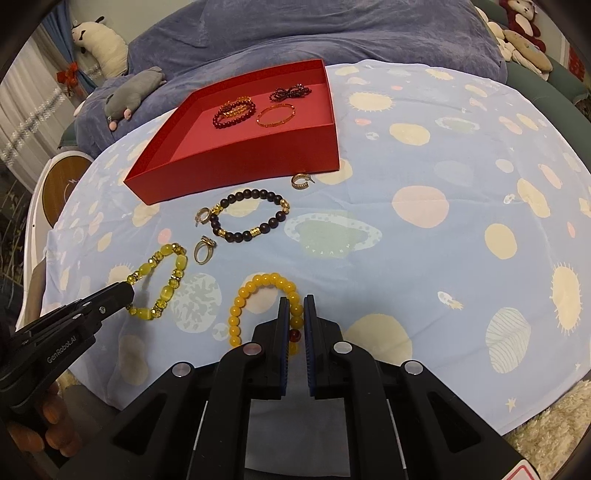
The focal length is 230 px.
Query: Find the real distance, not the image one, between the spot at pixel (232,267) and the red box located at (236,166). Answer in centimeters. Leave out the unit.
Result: 9.3
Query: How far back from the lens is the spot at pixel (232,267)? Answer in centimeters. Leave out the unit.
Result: 17.4
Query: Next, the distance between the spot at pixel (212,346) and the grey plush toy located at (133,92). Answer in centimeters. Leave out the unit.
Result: 131.3
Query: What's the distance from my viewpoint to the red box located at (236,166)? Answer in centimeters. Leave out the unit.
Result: 19.5
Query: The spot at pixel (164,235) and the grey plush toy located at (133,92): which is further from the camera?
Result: grey plush toy located at (133,92)
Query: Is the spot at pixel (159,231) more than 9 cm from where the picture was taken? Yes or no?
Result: Yes.
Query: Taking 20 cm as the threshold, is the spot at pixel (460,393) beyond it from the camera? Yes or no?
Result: No.
